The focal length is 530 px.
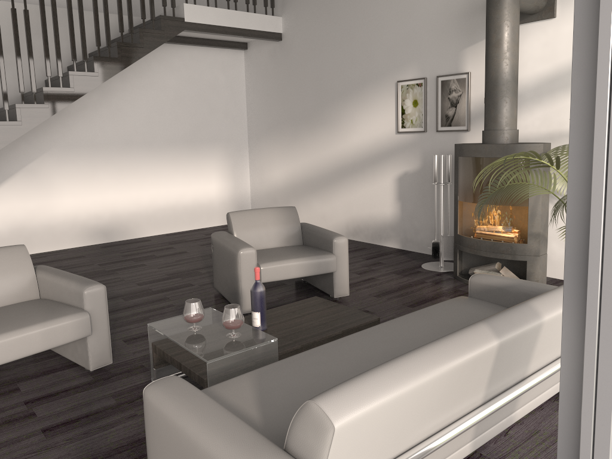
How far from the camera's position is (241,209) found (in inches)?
333

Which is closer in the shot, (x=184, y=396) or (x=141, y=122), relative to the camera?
(x=184, y=396)

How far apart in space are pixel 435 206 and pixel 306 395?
358cm

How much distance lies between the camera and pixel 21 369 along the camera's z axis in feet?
10.6

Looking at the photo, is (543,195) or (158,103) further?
(158,103)

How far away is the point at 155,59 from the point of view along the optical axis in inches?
289

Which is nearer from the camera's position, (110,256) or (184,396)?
(184,396)

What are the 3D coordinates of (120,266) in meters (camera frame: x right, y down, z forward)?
(-2.02, 0.63, 5.76)

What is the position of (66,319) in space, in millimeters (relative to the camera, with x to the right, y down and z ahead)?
(-1315, 605, 2903)

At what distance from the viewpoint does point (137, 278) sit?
17.3 feet

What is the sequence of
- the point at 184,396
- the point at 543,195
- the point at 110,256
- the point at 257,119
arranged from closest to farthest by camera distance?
the point at 184,396 → the point at 543,195 → the point at 110,256 → the point at 257,119

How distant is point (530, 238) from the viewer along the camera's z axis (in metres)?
4.28

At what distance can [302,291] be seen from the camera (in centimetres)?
464

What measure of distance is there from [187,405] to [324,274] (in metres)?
2.86

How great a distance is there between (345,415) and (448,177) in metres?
4.13

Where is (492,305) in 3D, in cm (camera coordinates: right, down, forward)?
(102, 53, 288)

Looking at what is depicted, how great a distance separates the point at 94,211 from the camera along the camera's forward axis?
700 centimetres

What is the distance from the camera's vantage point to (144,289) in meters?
4.86

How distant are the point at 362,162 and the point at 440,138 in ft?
3.89

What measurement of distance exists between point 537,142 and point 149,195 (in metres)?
5.15

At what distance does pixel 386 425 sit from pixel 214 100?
7.10 metres

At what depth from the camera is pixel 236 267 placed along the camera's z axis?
3.99 m

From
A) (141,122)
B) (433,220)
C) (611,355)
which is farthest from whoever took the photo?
(141,122)
